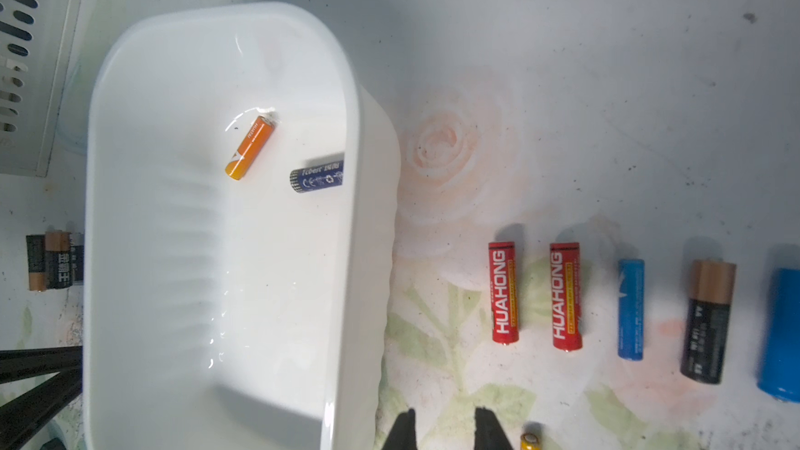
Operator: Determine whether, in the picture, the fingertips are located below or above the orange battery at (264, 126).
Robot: In the picture, the fingertips are below the orange battery at (264, 126).
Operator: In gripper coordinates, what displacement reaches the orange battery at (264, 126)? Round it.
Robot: The TCP reaches the orange battery at (264, 126) after a tool-frame translation of 11 cm to the left, 6 cm up and 14 cm forward.
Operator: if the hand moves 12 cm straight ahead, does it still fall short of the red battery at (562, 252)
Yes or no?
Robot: No.
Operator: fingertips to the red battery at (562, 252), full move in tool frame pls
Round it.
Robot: Measured from the fingertips in the gripper's own frame, the red battery at (562, 252) lies 6 cm to the right, 2 cm up and 6 cm forward.
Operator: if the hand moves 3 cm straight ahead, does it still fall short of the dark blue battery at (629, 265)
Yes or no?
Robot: Yes.
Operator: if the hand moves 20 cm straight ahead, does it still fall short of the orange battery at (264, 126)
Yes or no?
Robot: No.
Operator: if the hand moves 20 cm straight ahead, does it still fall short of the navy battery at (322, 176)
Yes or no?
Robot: No.
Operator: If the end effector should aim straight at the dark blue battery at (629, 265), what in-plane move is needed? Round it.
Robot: Roughly 9 cm to the right and 2 cm up.
